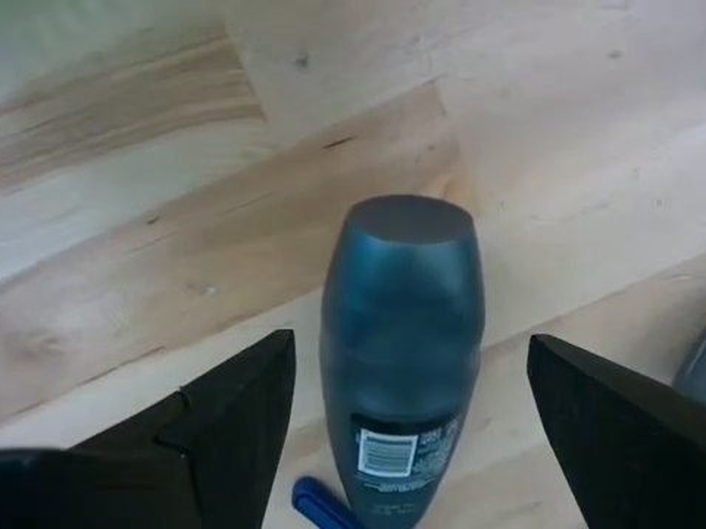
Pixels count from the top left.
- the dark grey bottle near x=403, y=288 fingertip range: 0.015 meters
